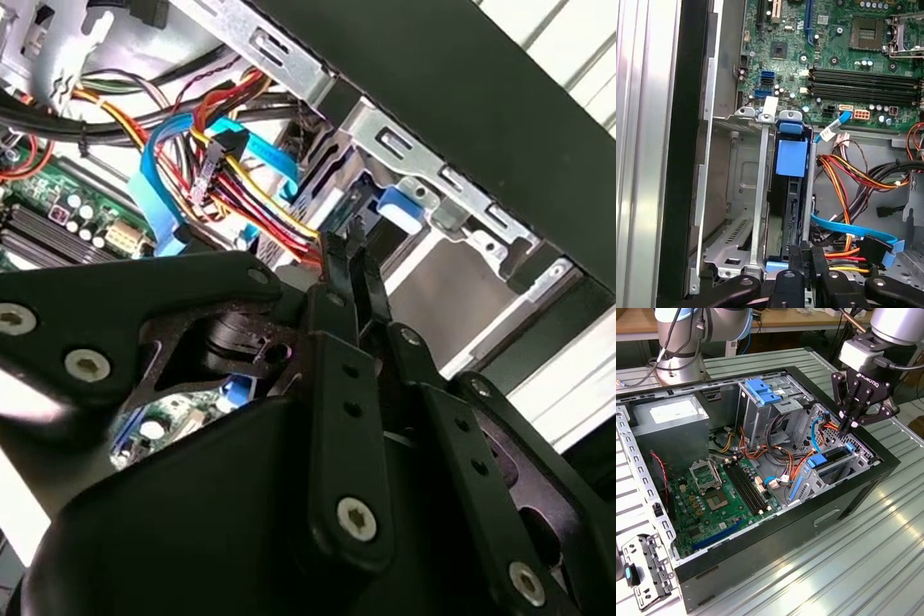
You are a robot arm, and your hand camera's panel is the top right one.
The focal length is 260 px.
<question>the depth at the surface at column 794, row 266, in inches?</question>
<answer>5.0 in</answer>
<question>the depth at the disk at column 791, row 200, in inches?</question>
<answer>7.8 in</answer>
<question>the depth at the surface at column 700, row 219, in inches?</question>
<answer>7.5 in</answer>
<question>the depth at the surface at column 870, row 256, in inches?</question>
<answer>5.6 in</answer>
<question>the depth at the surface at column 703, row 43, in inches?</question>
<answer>7.2 in</answer>
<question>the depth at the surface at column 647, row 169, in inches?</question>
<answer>14.7 in</answer>
